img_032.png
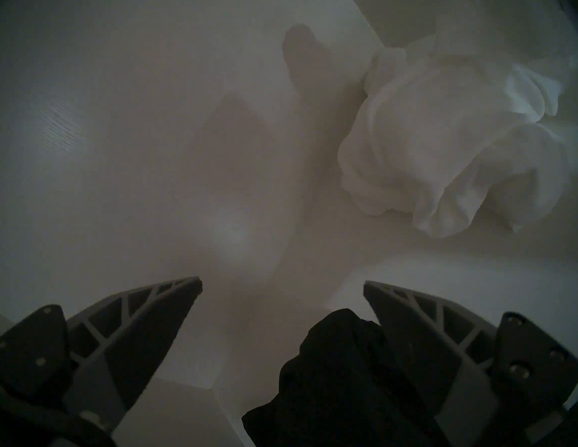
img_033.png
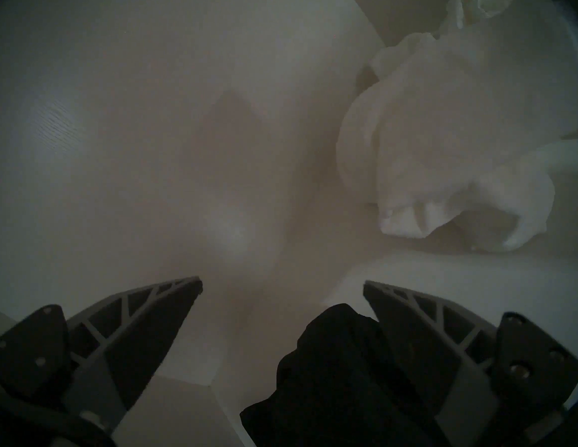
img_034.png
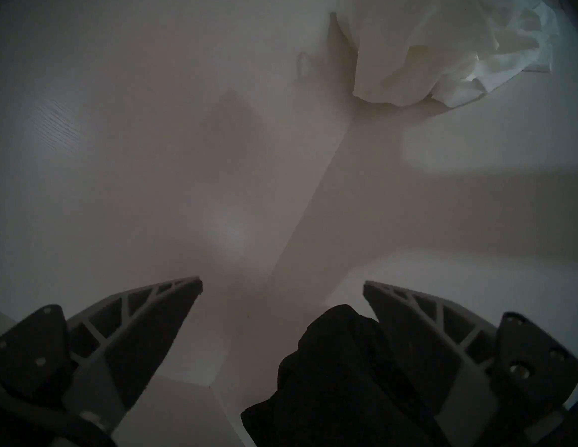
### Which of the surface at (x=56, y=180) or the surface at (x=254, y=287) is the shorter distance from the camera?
the surface at (x=56, y=180)

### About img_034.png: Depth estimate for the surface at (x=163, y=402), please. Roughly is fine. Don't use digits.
thirty-one centimetres

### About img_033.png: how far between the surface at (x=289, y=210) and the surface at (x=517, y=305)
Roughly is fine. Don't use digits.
thirty-eight centimetres

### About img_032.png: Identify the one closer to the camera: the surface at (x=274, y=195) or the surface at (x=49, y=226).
the surface at (x=49, y=226)

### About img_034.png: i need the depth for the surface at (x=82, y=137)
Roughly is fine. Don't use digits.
twenty-eight centimetres

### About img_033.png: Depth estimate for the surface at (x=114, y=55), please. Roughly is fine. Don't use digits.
twenty-eight centimetres

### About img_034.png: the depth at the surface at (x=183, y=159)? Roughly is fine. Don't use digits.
thirty-six centimetres

